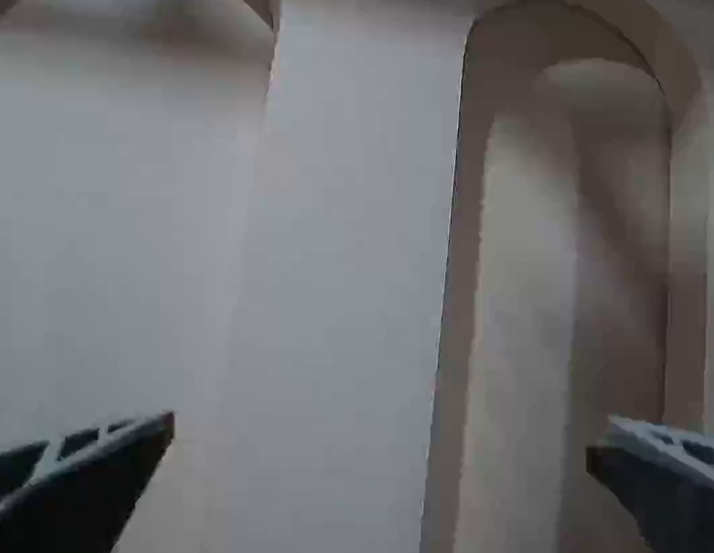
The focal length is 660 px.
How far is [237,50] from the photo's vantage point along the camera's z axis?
177.0cm

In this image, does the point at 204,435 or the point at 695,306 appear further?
the point at 695,306

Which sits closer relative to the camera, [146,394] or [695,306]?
[146,394]

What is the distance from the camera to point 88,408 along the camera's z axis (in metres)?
1.611

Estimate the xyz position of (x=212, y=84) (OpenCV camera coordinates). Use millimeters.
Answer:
(-397, -517, 1748)

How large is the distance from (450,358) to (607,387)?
1.630ft

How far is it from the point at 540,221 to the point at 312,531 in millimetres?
1065

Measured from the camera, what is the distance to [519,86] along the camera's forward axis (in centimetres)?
194.3

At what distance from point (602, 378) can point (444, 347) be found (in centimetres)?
49.9

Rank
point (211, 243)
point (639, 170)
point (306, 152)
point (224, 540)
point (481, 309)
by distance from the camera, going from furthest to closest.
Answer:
1. point (639, 170)
2. point (481, 309)
3. point (211, 243)
4. point (306, 152)
5. point (224, 540)

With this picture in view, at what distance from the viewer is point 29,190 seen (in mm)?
1632

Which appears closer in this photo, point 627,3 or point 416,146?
point 416,146

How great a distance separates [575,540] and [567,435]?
298mm

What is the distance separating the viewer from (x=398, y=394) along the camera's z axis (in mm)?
1573

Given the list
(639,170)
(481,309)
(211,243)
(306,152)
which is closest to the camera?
(306,152)

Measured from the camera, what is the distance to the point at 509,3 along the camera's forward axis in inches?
77.47

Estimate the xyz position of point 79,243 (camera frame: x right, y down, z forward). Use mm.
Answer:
(-704, -79, 1645)

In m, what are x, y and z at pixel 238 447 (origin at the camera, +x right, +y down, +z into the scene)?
(-0.270, 0.391, 1.494)

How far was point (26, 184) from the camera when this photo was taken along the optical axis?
1.632 meters

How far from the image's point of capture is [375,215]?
63.26 inches

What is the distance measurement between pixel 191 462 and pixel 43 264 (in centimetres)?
61.6

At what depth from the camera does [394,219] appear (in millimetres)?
1613

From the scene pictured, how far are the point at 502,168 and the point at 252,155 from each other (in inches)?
28.73
